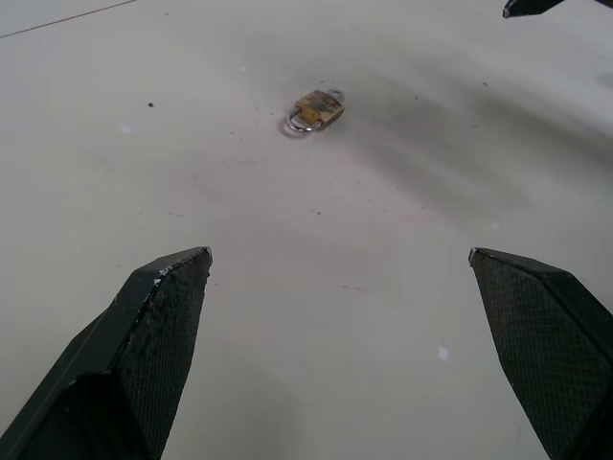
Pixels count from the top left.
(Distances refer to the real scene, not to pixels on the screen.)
[request] How far are the spot at pixel (102,326) and the spot at pixel (254,111) from each other? Roughly is fine.
[reply] 0.19 m
[request] Could you figure out which of the spot at pixel (325,195) and the spot at pixel (499,352) is farther away?
[reply] the spot at pixel (325,195)
[request] How far is the spot at pixel (102,326) from me, looking through this camera? Roughly is fine.
[reply] 0.06 m
